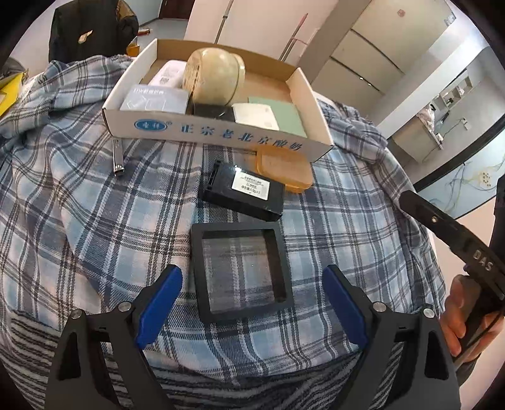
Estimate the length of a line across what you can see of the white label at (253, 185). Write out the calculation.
True size ≈ 3.1 cm
Endpoints: (233, 178), (268, 190)
Size in the image = √((268 − 233)² + (190 − 178)²) = 37 px
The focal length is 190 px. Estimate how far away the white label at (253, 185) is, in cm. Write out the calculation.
Distance from the camera = focal length × true size / size in the image = 190 × 3.1 / 37 = 15.9 cm
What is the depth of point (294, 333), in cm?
13.9
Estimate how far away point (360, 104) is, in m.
1.09
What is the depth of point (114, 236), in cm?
12.0
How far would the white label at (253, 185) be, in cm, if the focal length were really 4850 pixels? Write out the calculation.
Distance from the camera = focal length × true size / size in the image = 4850 × 3.1 / 37 = 406.4 cm
